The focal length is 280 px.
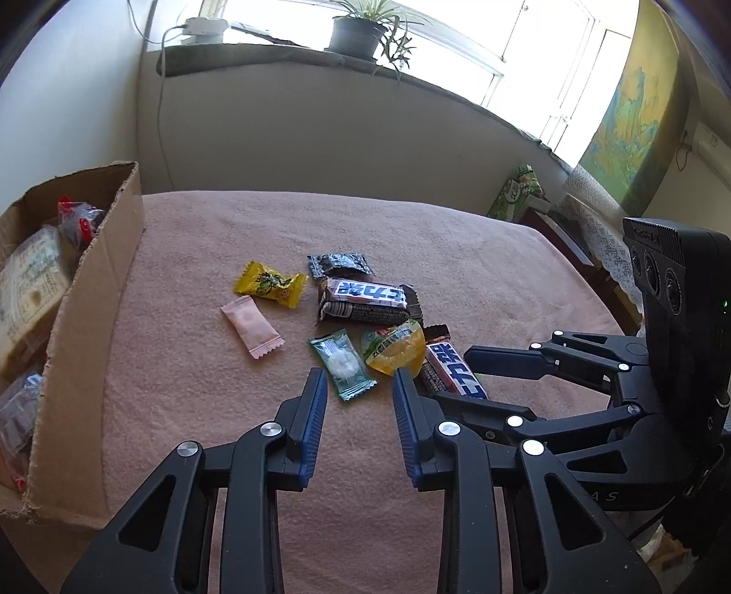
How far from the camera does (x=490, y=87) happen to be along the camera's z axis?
121.3 cm

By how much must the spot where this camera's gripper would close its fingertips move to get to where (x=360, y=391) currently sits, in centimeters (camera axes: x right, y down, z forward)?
(0.0, 1.6, 2.5)

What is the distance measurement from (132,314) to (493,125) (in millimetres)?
972

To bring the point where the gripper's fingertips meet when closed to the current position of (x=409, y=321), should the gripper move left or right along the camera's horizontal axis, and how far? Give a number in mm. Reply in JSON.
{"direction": "right", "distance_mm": 31}

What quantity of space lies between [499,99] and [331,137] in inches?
57.83

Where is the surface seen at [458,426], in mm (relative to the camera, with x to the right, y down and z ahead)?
(31, 38, 78)

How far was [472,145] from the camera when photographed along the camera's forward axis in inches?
28.79

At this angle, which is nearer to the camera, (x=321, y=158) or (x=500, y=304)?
(x=500, y=304)

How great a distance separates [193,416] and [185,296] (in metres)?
0.085

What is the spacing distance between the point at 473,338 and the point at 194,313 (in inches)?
8.21

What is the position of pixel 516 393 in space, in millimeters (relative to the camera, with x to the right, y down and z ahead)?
(121, 70, 185)

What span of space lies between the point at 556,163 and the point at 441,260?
1060mm

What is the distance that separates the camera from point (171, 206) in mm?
222

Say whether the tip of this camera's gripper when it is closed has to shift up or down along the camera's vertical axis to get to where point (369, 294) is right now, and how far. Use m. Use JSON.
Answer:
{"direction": "up", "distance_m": 0.041}

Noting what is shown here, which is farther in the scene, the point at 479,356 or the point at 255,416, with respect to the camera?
the point at 479,356

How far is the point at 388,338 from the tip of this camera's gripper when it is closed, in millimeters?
46

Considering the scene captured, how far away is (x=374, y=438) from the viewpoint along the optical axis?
0.139 m

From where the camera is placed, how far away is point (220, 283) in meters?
0.182

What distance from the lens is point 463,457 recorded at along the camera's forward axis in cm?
6.4

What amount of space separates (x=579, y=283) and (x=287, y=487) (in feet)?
1.608

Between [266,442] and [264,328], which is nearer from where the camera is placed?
[266,442]

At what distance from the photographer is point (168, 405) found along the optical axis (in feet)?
0.378

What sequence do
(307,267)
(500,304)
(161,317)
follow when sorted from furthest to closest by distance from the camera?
(500,304), (307,267), (161,317)

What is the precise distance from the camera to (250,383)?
14.2 centimetres

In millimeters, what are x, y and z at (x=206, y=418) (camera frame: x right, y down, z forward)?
(-78, 59, 119)

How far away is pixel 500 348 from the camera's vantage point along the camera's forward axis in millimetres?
159

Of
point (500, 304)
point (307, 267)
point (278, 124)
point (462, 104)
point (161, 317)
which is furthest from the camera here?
point (462, 104)
